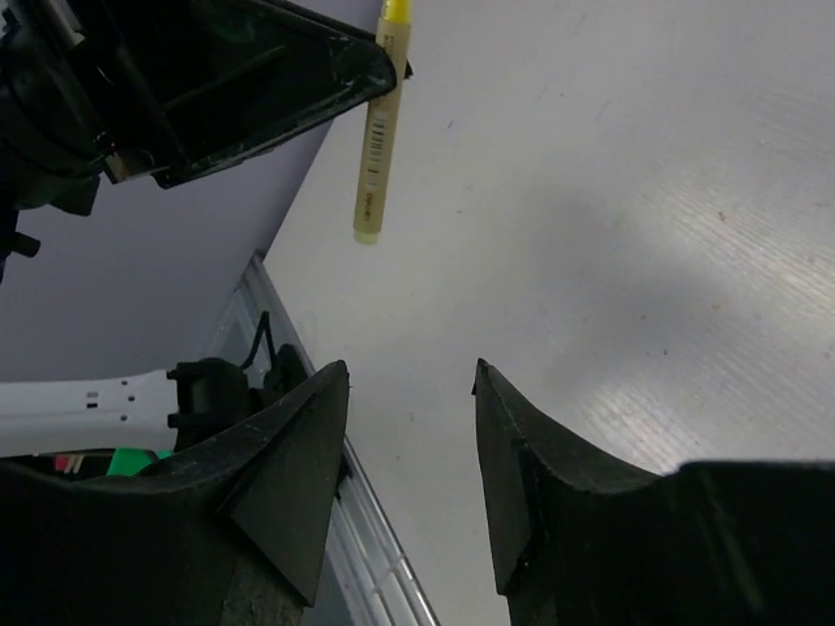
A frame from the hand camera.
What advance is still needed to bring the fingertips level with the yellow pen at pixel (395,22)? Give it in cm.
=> 9.2 cm
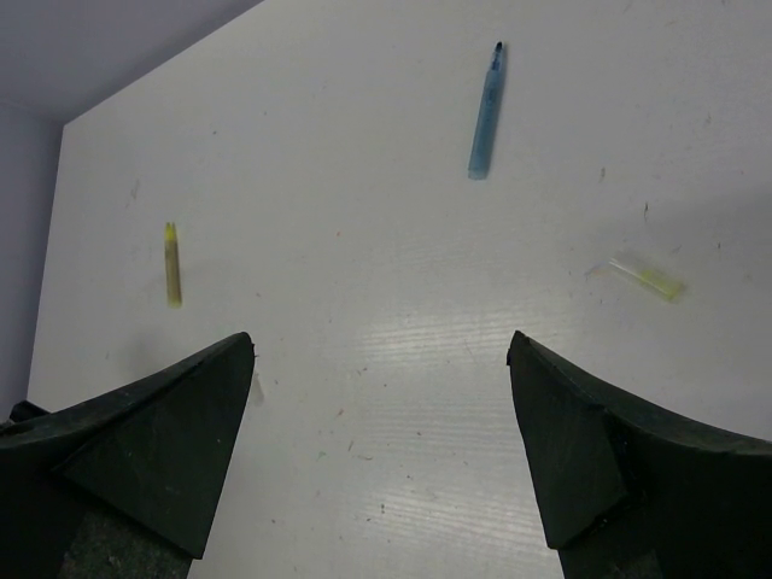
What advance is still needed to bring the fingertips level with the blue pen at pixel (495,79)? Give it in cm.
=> 26.0 cm
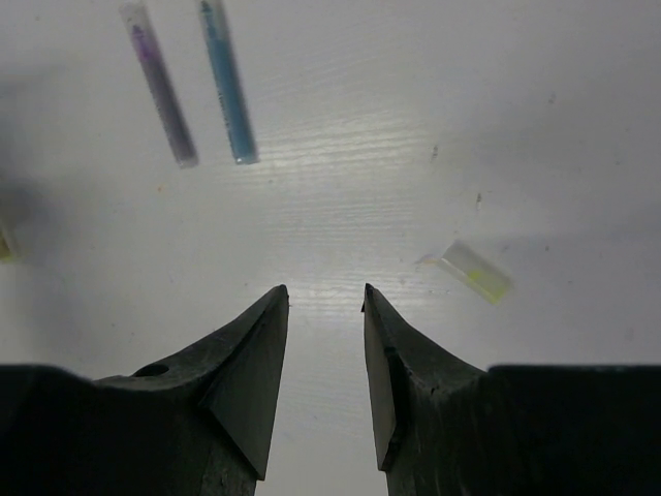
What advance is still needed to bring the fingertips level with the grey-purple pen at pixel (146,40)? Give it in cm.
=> 21.5 cm
